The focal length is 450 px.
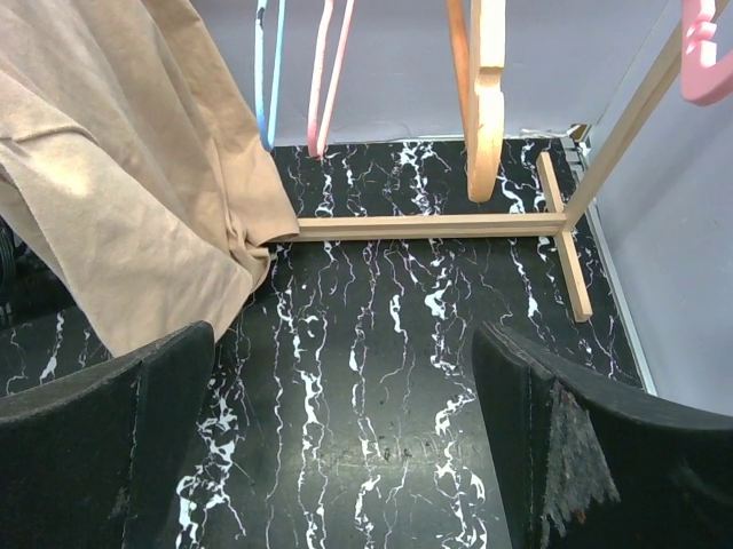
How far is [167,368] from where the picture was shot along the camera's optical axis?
0.364 ft

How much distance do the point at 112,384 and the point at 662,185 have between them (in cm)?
63.2

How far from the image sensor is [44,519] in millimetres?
67

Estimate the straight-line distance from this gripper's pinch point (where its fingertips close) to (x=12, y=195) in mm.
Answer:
221

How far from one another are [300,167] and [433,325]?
324 millimetres

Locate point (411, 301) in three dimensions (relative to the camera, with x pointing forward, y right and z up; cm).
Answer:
(58.7, 5.8, -2.9)

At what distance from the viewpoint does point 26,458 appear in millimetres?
63

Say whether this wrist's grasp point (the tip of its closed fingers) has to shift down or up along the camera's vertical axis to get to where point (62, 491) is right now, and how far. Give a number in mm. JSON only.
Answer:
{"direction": "down", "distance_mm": 17}

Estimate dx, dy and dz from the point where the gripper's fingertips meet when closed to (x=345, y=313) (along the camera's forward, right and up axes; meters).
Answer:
(0.430, -0.020, -0.028)

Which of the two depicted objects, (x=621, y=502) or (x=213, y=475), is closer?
(x=621, y=502)

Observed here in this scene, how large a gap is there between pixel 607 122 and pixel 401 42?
0.36 m

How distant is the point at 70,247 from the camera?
25.8 centimetres

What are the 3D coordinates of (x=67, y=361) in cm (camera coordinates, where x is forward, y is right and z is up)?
(54.7, -36.9, -10.2)

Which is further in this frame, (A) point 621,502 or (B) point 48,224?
(B) point 48,224

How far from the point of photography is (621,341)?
1.840 ft

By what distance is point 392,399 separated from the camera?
526 millimetres

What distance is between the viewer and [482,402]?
135 millimetres

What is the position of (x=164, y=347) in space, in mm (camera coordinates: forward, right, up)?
(114, -52, -17)

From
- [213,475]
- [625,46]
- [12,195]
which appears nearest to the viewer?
[12,195]

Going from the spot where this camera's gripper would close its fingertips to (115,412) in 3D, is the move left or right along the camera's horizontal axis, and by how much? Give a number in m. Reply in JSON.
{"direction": "left", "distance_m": 0.040}

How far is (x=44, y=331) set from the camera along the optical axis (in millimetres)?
568

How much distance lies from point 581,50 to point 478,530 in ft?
2.09

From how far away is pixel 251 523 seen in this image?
1.524ft

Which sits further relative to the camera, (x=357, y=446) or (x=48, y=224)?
(x=357, y=446)

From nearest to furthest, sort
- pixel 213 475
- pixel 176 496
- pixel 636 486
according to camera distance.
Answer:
pixel 636 486 < pixel 176 496 < pixel 213 475

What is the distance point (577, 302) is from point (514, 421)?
0.52 m

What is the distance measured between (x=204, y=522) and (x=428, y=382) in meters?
0.28
